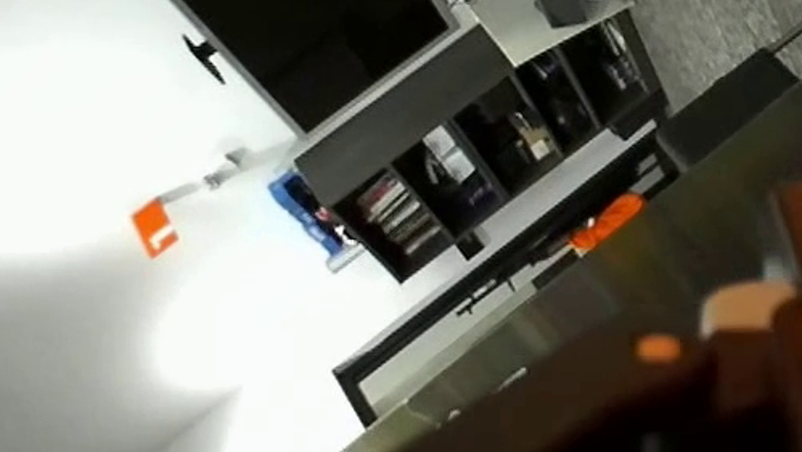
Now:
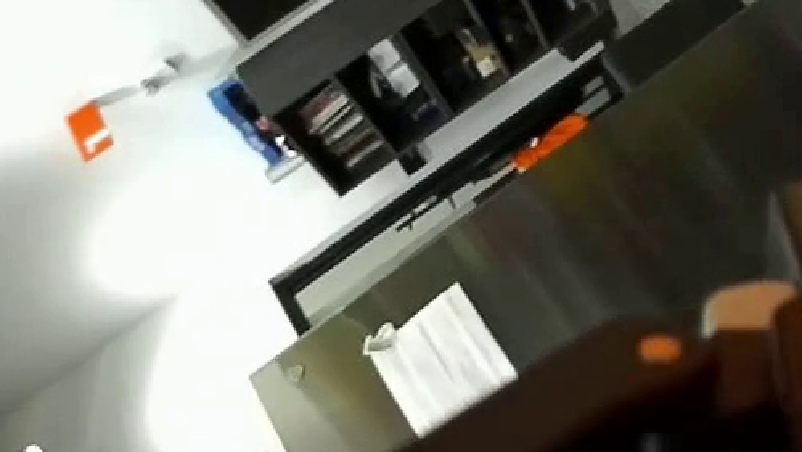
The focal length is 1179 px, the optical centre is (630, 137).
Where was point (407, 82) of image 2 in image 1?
[463, 168]
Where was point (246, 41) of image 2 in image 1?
[304, 133]
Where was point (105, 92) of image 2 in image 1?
[169, 189]
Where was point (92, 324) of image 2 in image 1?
[159, 419]
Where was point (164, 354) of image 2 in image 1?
[230, 448]
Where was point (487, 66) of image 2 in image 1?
[541, 149]
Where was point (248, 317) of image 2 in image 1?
[312, 409]
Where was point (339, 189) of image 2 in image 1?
[399, 275]
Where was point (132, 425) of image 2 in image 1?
out of view
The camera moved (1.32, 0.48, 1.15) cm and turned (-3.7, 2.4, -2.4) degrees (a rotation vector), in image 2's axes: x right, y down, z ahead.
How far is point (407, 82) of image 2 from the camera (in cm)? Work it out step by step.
In image 1: (463, 168)
Lens distortion: small
Without the rotation = (463, 168) rotated by (3.7, -2.4, 2.4) degrees = (413, 84)
Parallax in x = 413 - 407 = 6 px, too small to triangulate
Depth ≈ 501.2 cm
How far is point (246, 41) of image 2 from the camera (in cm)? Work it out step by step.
In image 1: (304, 133)
Lens distortion: small
Without the rotation = (304, 133) rotated by (3.7, -2.4, 2.4) degrees = (251, 41)
Parallax in x = 251 - 246 = 5 px, too small to triangulate
Depth ≈ 490.3 cm
